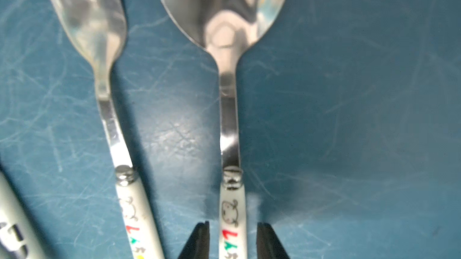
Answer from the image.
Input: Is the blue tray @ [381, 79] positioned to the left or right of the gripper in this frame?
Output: right
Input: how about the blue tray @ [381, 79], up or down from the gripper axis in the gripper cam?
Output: up
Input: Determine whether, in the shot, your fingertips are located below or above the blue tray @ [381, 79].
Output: below
